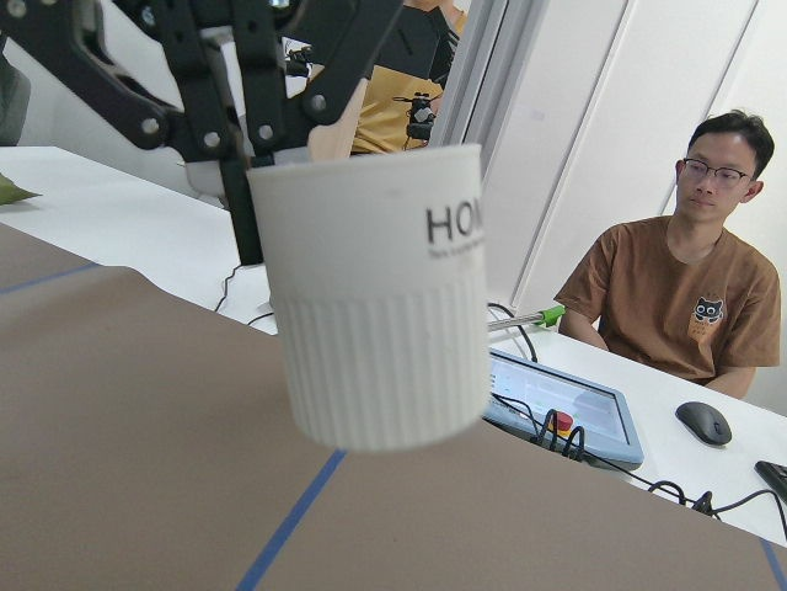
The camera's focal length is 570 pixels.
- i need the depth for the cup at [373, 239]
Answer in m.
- 0.202 m
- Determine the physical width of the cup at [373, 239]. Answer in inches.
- 3.3 in
